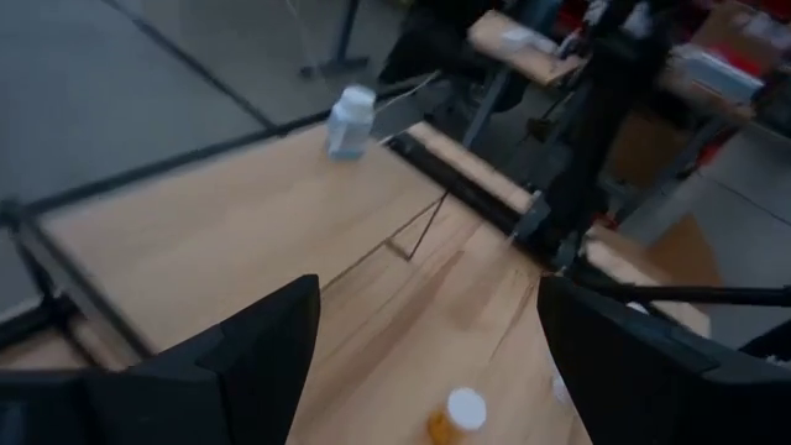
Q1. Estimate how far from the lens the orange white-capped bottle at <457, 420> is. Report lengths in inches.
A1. 16.5 inches

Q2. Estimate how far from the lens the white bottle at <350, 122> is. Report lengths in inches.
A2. 19.5 inches

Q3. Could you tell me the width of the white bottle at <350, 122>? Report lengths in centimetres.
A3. 5.3 centimetres

